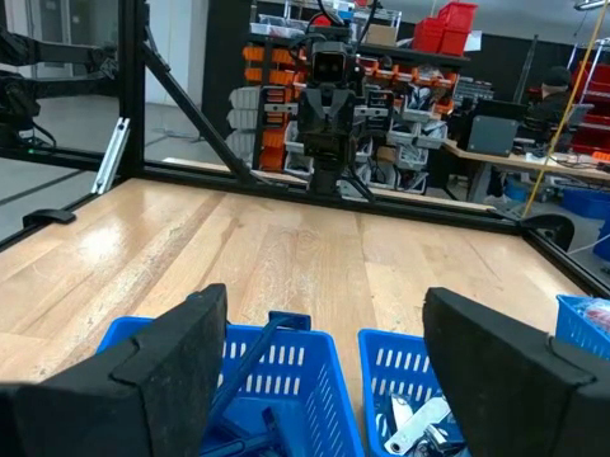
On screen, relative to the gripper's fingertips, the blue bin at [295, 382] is lower.
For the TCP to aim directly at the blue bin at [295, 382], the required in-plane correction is 0.001m left and 0.157m down.
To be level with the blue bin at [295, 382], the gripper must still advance 0.149m.
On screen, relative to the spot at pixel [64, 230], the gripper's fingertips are lower.
